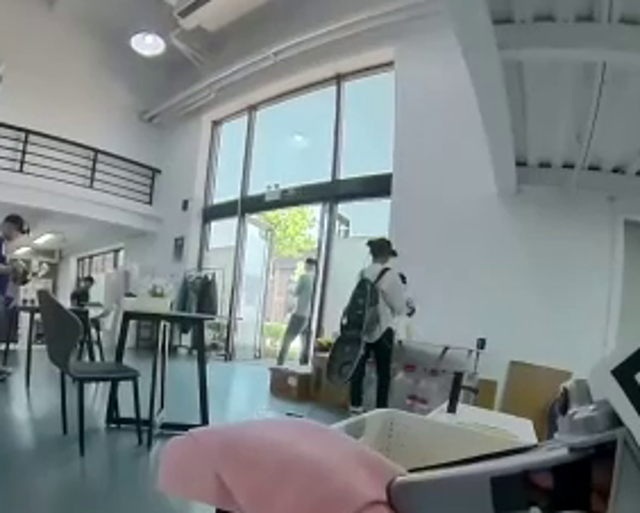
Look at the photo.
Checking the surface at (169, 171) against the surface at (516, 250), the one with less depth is the surface at (516, 250).
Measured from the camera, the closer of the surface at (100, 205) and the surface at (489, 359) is the surface at (489, 359).
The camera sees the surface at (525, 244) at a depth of 3.40m.
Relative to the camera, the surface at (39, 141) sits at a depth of 4.58m.
